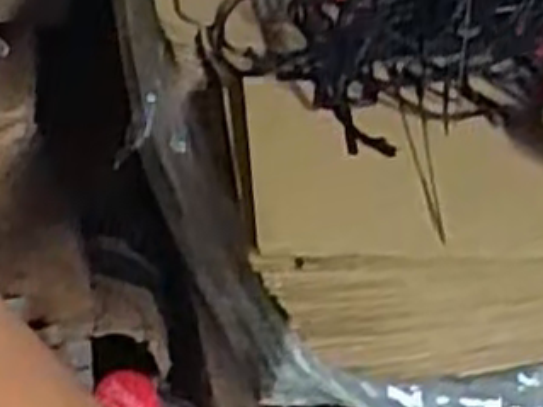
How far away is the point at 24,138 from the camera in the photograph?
0.53 m

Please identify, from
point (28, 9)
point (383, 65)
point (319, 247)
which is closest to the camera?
point (319, 247)

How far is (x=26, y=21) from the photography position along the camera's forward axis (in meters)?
0.57

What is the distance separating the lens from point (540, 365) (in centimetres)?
41.4

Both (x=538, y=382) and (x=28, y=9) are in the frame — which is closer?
(x=538, y=382)

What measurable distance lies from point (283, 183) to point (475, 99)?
82 millimetres

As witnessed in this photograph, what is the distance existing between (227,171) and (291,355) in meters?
0.07

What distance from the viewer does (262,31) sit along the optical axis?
0.44m

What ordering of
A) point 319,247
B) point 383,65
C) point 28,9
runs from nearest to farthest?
point 319,247, point 383,65, point 28,9

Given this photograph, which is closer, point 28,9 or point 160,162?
point 160,162

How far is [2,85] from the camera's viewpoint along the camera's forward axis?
530 mm

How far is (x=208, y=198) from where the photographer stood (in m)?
0.41

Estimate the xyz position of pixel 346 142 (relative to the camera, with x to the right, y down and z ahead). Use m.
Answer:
(0.027, -0.022, 0.413)

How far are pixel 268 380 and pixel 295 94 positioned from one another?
10.4cm

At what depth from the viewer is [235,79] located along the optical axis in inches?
17.05

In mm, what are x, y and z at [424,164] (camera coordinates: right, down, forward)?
(54, -14, 410)

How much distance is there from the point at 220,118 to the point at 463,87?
0.09 meters

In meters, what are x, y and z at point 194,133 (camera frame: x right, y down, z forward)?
(-0.029, -0.026, 0.428)

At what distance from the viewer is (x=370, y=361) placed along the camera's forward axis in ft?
1.30

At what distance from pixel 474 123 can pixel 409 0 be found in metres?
0.06

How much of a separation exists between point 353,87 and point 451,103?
0.04 m

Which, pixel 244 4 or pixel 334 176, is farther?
pixel 244 4

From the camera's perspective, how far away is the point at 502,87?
0.44 m
